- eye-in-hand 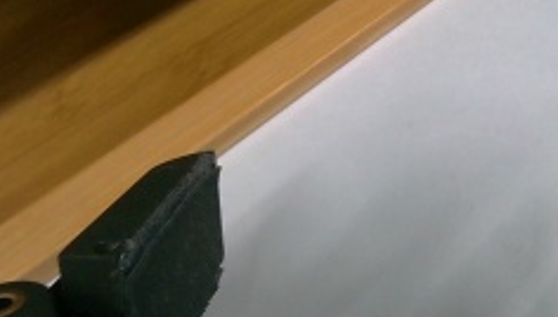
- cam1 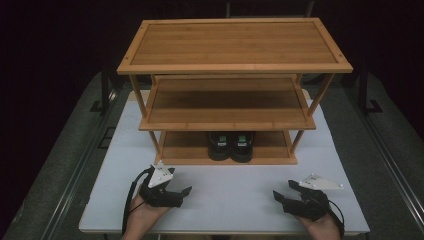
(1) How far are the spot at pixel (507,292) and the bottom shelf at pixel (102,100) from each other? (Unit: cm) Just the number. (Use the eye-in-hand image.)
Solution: 14.7
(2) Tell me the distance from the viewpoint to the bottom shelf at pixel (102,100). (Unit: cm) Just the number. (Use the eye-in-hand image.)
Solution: 19.0
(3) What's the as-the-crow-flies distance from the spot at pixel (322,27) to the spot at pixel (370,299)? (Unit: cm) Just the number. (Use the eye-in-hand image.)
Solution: 10.1
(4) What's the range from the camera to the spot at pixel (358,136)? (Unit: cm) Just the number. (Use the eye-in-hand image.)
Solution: 16.9
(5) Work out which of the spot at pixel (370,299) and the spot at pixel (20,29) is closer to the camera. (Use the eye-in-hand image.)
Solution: spot at pixel (370,299)
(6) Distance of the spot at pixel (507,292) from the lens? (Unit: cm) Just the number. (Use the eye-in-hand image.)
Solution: 13.2
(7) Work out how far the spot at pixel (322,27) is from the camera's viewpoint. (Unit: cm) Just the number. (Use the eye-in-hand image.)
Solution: 18.9
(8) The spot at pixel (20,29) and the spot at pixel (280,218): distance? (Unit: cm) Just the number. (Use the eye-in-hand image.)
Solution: 13.9
